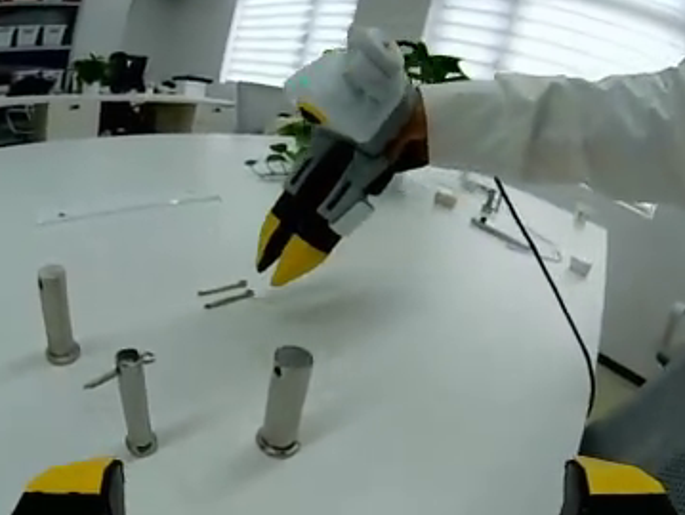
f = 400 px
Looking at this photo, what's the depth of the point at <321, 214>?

29.9 centimetres.

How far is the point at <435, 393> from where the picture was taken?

29.1 centimetres.

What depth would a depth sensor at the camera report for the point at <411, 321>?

39.0 centimetres.

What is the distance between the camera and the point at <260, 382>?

26.1 centimetres.

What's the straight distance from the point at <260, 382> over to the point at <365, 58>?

22.3 centimetres.

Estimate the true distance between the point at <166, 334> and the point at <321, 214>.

14.8 centimetres.

